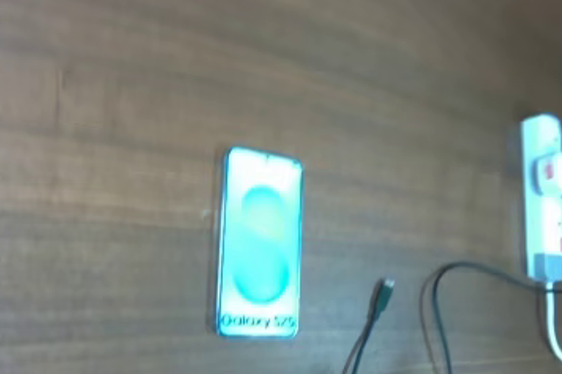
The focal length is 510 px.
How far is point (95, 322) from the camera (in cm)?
33.4
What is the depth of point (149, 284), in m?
0.357
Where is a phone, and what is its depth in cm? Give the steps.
Location: (261, 188)
Opposite edges: (256, 337), (262, 152)
Size in the image = √((262 − 256)² + (337 − 152)²) = 185 px
Actual size ≈ 14.5 cm
Depth = focal length × actual size / size in the image = 510 × 14.5 / 185 = 40.0 cm
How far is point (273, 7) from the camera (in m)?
0.440
